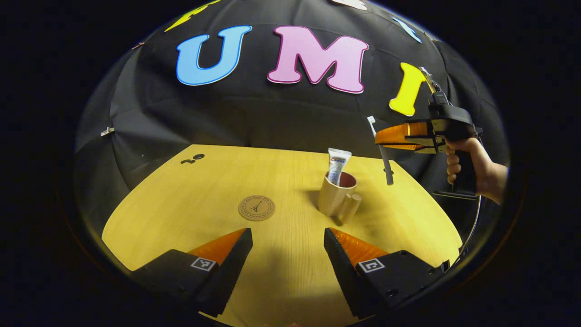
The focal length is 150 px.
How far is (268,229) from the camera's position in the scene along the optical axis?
0.285 meters

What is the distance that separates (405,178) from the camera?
1.669 ft

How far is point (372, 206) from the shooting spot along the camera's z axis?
357 mm

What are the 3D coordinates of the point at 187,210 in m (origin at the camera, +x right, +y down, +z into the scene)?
(-0.262, 0.125, 0.289)

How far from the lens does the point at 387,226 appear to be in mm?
285

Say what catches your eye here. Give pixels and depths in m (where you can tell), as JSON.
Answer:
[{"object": "toothbrush", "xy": [386, 170]}, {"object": "wooden desktop", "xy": [204, 181], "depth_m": 0.401}, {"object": "round brown coaster", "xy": [257, 207], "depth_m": 0.338}, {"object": "beige cup", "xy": [334, 197], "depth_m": 0.300}, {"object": "white toothpaste tube", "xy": [338, 165], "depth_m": 0.298}]

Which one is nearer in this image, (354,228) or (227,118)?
(354,228)

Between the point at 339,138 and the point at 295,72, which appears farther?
the point at 339,138

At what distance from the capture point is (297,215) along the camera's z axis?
1.088 feet

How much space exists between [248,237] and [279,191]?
275 millimetres

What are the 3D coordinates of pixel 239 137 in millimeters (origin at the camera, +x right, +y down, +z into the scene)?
(-221, -145, 599)

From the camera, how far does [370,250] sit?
0.086 m

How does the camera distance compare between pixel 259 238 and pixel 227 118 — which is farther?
pixel 227 118

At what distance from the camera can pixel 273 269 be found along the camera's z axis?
0.200 meters

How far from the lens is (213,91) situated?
0.436 metres

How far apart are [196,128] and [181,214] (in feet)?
1.519

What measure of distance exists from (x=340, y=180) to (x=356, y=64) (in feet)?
1.590

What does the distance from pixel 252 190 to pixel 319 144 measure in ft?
1.185
